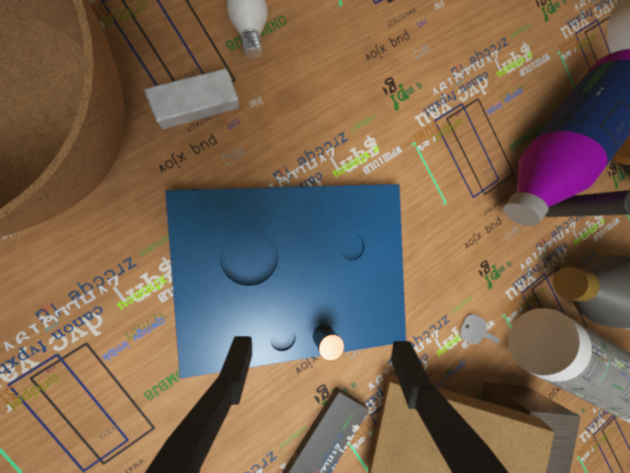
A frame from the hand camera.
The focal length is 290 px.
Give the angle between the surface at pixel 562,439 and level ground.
0°
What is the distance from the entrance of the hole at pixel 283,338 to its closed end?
0.5 centimeters
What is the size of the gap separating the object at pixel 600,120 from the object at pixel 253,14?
24.1 centimeters
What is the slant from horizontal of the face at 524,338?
90°
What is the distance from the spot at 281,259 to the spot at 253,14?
17.9 centimeters
